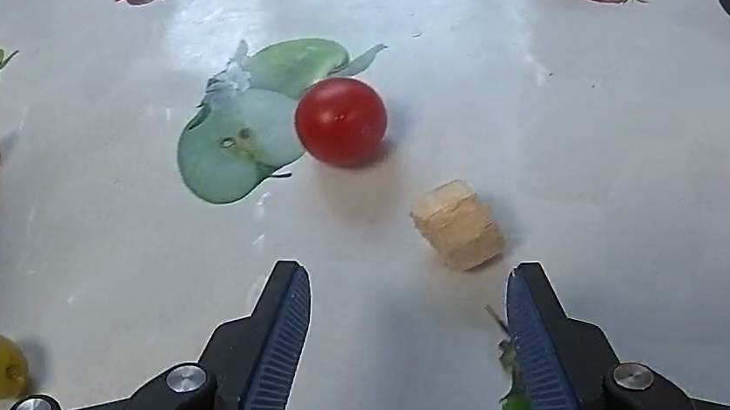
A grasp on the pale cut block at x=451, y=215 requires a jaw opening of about 0.7 inches.
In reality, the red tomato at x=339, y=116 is 1.3 inches wide.
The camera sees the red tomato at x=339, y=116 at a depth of 7.1 inches.
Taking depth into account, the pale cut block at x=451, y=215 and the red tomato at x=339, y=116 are 2.2 inches apart.
